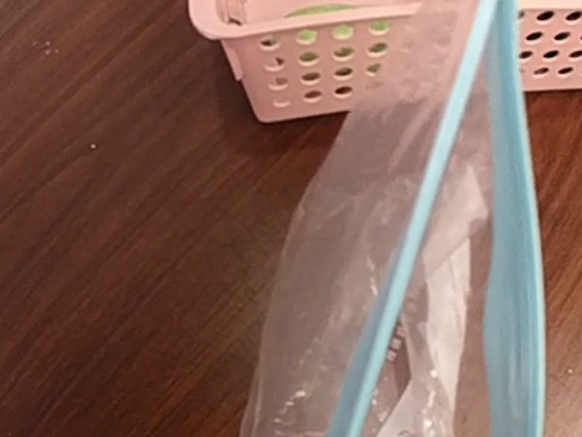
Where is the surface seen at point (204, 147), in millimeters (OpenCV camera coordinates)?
(-45, -38, 269)

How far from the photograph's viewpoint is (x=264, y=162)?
262 millimetres

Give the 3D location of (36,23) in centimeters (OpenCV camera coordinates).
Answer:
(-17.9, -14.1, 32.3)

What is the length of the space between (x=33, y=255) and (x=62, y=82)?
0.367ft

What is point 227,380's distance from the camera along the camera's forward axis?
0.740 feet

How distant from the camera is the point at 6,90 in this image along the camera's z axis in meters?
0.30

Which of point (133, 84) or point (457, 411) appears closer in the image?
point (457, 411)

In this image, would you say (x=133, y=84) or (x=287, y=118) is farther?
(x=133, y=84)

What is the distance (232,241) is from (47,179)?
0.12 m

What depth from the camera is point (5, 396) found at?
0.763ft

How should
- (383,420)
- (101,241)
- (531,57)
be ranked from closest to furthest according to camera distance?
(383,420) < (531,57) < (101,241)

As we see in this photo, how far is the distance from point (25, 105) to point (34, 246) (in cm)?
9.8

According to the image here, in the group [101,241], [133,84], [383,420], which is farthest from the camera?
[133,84]

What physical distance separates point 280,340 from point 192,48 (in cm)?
17.8

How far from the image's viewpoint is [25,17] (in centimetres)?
32.7

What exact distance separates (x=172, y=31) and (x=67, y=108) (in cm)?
7.8

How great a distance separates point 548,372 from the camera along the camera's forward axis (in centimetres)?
21.1

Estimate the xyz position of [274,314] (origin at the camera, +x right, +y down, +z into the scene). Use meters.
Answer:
(-0.008, 0.044, 0.234)

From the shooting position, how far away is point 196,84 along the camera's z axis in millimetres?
285

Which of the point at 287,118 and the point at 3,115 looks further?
the point at 3,115

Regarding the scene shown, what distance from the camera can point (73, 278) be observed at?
25.1 centimetres

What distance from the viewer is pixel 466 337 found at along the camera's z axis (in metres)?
0.21
